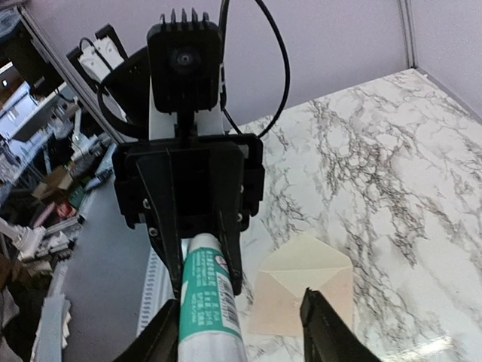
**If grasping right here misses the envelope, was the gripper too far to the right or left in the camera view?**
Left

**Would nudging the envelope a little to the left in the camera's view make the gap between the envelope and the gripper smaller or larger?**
Smaller

